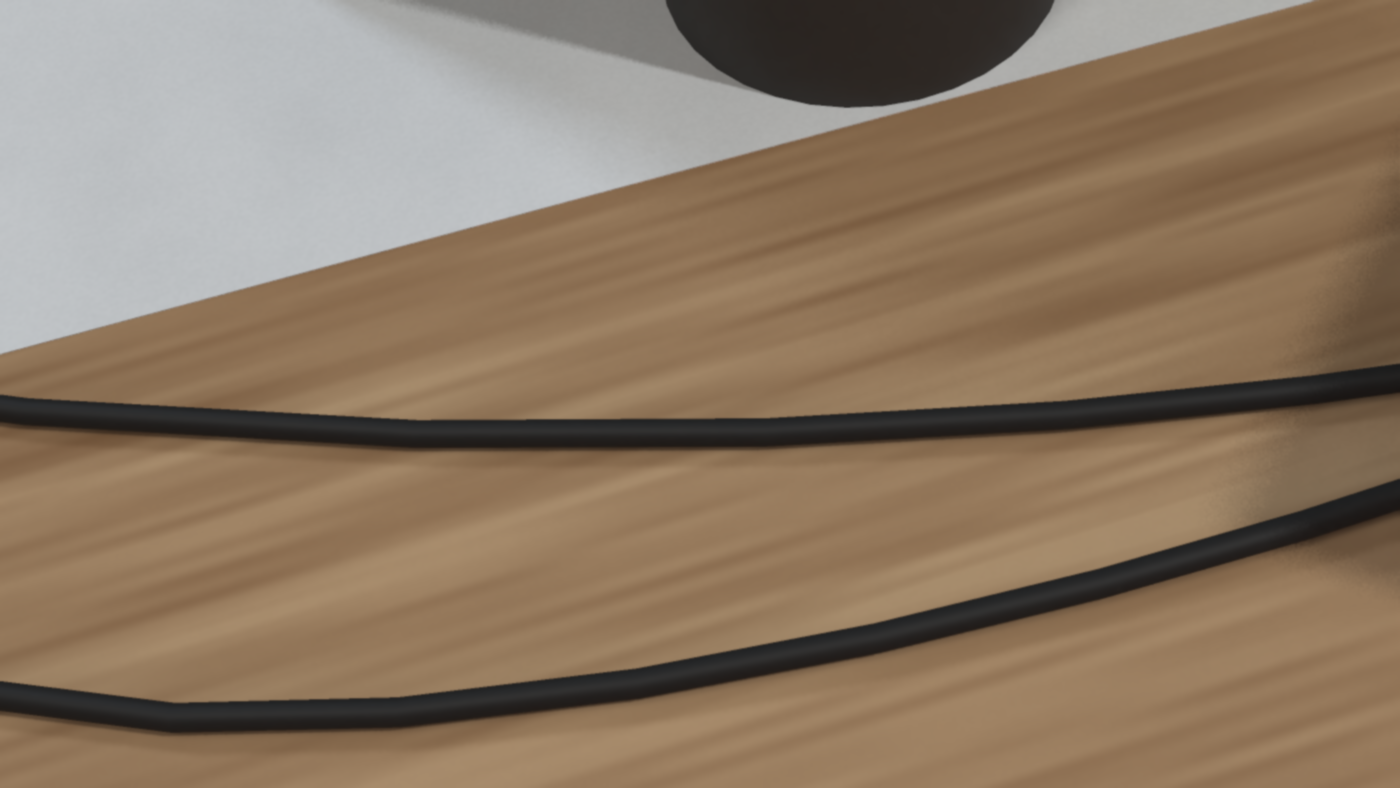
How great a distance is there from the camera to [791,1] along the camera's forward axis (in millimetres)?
311

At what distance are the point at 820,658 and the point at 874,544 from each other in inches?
0.74

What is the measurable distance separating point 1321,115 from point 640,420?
4.14 inches

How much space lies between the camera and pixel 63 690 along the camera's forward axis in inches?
10.91

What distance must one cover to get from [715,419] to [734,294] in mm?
23

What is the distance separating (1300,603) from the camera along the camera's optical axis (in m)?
0.273

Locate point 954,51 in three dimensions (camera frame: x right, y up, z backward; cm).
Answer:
(3.5, 4.8, -32.0)

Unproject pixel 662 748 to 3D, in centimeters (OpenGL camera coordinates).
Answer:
(-0.4, -4.2, -26.9)

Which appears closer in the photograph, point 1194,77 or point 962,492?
point 962,492

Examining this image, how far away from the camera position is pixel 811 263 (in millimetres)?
310

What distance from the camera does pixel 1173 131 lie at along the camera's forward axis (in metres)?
0.318

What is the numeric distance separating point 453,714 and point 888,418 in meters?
0.066

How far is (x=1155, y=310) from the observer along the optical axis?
30.0 centimetres

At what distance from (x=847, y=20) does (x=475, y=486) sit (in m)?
0.081

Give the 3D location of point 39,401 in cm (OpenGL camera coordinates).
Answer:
(-8.7, -0.1, -30.3)

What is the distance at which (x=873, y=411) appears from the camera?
0.295 metres

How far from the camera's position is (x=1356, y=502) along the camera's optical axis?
0.904 ft

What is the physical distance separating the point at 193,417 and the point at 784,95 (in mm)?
95

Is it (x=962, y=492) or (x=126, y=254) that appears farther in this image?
(x=126, y=254)

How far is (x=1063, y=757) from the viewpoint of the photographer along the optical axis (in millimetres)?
264
